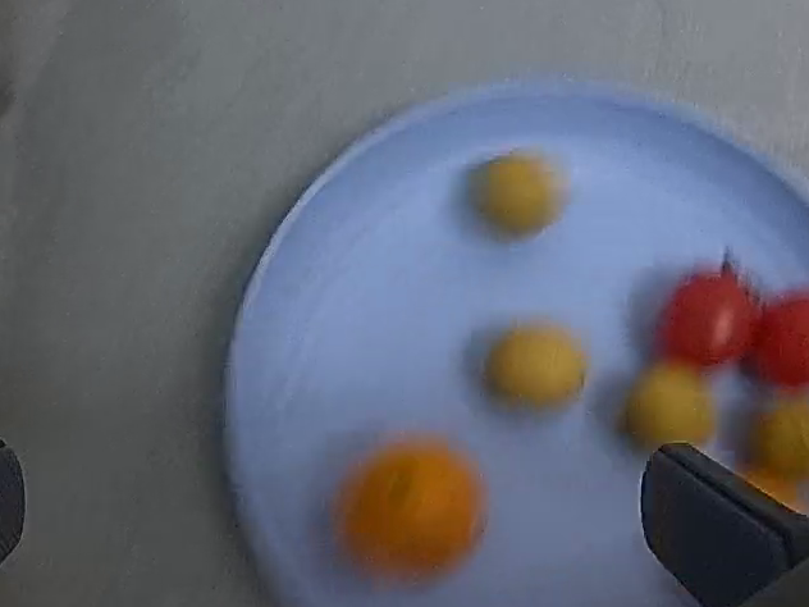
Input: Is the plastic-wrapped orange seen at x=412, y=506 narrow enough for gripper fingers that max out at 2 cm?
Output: no
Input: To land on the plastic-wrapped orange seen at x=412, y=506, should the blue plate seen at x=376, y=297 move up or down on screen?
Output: down
